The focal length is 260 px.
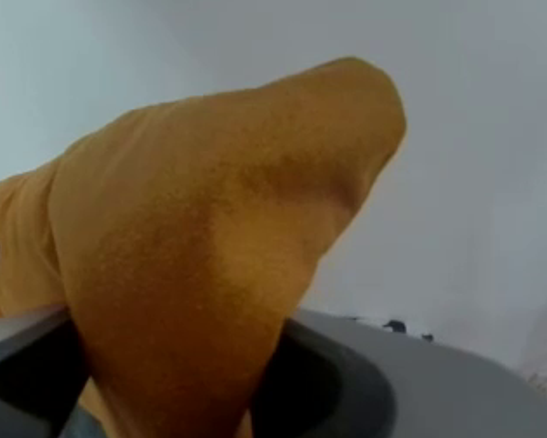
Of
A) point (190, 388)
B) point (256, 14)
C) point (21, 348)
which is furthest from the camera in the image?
point (256, 14)

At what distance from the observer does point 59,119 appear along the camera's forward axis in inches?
10.98

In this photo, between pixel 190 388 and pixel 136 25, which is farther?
pixel 136 25

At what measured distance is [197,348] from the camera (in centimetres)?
6.3

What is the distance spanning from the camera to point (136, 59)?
0.690 feet

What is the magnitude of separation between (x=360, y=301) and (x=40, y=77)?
1.762 feet

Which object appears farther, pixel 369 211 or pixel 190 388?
pixel 369 211

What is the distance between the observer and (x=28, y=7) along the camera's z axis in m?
0.17

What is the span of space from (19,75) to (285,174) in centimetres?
46.8

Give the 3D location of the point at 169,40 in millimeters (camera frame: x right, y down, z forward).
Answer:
(-85, -166, 196)

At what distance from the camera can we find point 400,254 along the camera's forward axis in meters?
0.29

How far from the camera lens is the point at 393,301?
1.131ft

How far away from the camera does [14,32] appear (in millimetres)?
188

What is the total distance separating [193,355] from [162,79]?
0.25m

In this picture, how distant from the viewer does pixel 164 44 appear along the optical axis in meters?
0.20

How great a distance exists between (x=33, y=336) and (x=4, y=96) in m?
0.53

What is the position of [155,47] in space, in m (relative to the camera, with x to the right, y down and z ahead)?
(-0.102, -0.165, 0.200)
